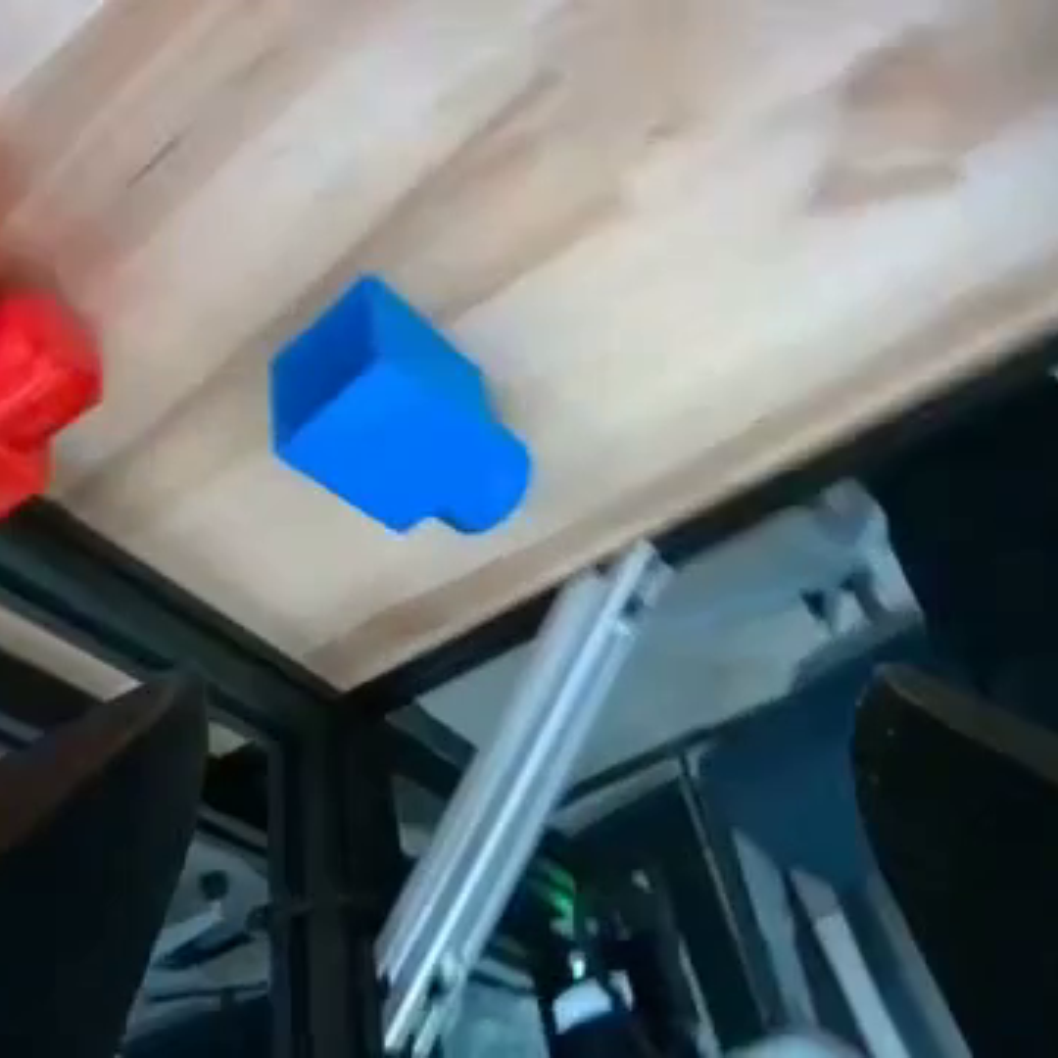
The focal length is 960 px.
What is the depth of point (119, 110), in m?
0.170
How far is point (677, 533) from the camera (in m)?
0.276
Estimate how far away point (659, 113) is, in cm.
18.4
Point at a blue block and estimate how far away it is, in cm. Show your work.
Pixel: (395, 451)
Opposite edges: (300, 335), (493, 528)
Size in the image = √((493 − 300)² + (528 − 335)²) = 273 px
Actual size ≈ 6.1 cm
Distance from the camera = focal length × actual size ÷ size in the image = 960 × 6.1 ÷ 273 = 21.5 cm
